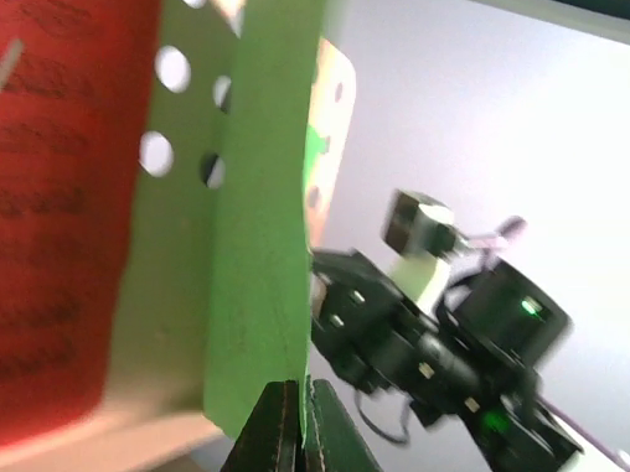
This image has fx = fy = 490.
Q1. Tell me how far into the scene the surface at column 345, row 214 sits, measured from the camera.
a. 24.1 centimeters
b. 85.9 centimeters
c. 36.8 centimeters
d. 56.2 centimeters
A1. b

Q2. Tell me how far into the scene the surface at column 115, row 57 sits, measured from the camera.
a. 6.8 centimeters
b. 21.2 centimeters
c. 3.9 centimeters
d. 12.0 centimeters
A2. b

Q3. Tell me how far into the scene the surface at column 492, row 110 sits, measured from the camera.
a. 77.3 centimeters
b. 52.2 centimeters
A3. a

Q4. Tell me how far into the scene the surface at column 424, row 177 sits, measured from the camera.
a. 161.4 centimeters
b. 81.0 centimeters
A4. b

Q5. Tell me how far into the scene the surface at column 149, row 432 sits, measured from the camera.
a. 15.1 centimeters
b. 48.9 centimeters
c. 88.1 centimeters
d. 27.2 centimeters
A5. d

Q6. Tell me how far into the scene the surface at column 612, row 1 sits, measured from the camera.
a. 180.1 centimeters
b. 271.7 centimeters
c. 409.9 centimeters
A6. b

